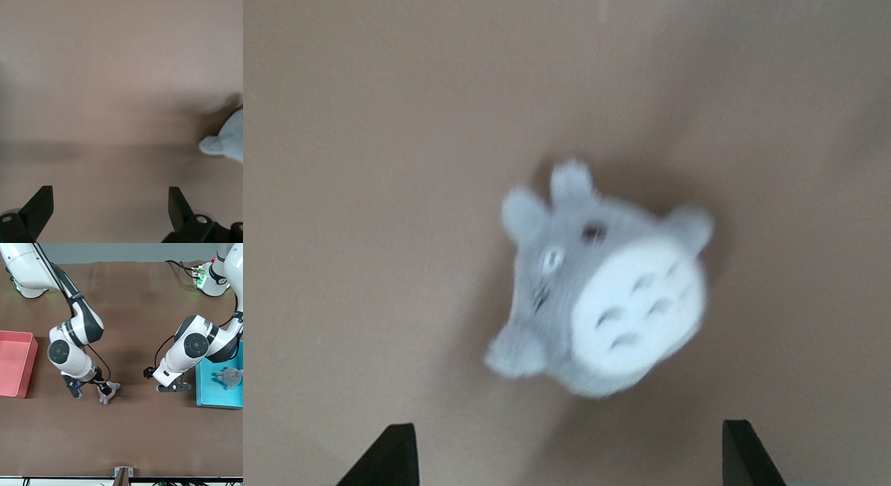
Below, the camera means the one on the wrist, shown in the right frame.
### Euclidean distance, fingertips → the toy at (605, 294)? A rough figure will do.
2 in

